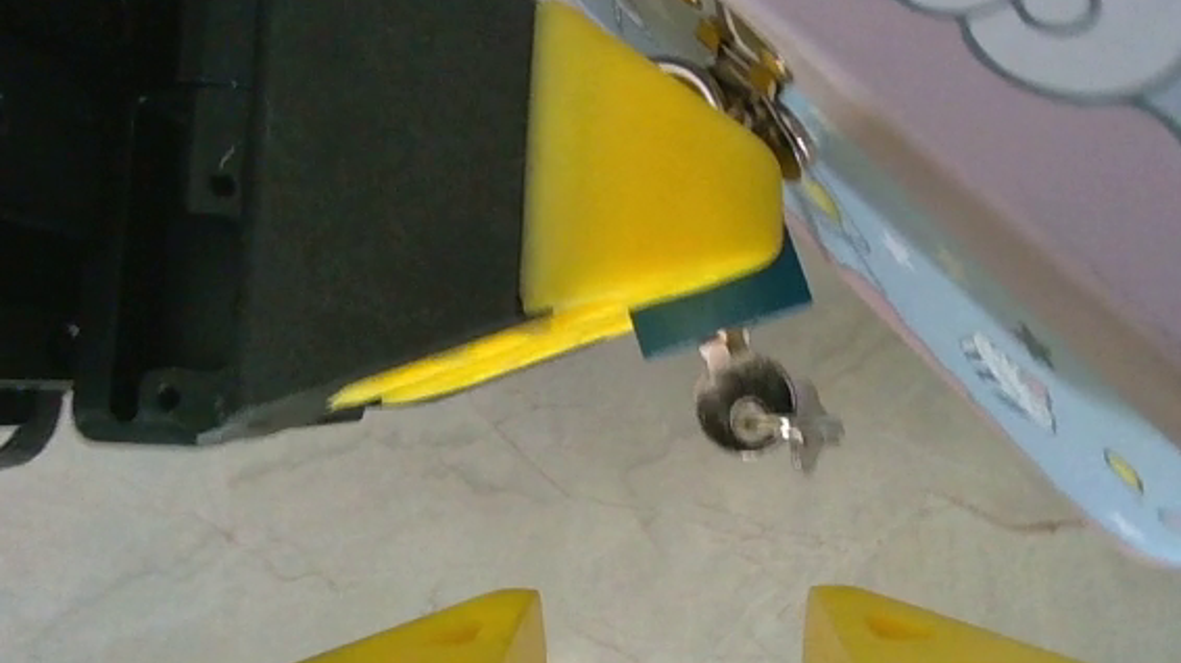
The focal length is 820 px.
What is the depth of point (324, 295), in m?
0.09
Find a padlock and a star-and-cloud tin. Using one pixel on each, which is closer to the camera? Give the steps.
Padlock: at (745, 407), depth ≈ 11.7 cm
Star-and-cloud tin: at (1002, 90), depth ≈ 7.7 cm
Depths: 7.7 < 11.7
Closer: star-and-cloud tin
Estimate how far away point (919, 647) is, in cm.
7.5
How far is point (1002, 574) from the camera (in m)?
0.16
